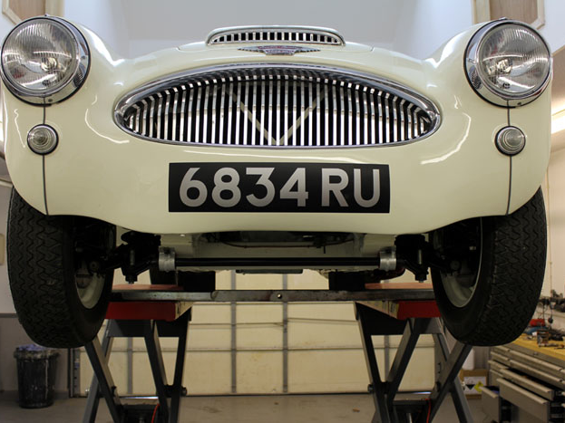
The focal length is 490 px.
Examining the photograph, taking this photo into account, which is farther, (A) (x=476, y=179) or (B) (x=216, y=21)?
(B) (x=216, y=21)

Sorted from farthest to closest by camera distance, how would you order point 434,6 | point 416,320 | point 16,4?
point 434,6
point 16,4
point 416,320

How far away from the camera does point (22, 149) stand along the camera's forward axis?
1.12m

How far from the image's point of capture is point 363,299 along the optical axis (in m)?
1.78

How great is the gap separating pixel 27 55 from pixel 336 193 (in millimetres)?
775

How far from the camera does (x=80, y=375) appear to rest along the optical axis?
7517 millimetres

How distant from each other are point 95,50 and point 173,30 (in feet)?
16.1

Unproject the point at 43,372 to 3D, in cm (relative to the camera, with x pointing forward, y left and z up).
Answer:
(714, 348, -235)

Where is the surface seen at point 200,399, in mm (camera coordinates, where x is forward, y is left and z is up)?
(7334, 1219, -2818)

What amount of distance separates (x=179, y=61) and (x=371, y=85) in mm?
485

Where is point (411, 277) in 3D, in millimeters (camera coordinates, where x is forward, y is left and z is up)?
(7278, -1902, -978)

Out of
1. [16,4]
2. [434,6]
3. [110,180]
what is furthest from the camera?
[434,6]

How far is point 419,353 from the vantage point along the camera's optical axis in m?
7.60

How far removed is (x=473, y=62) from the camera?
1.17m

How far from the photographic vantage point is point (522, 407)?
492 cm

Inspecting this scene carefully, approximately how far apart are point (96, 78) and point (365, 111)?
0.65 m

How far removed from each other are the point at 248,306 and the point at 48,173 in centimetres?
646

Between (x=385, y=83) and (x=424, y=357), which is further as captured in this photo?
(x=424, y=357)

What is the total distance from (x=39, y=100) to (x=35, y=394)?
729 centimetres

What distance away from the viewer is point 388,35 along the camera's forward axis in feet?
19.9

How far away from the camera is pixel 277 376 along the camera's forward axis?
24.6ft

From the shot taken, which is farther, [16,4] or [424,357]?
[424,357]

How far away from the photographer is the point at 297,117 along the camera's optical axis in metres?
1.20
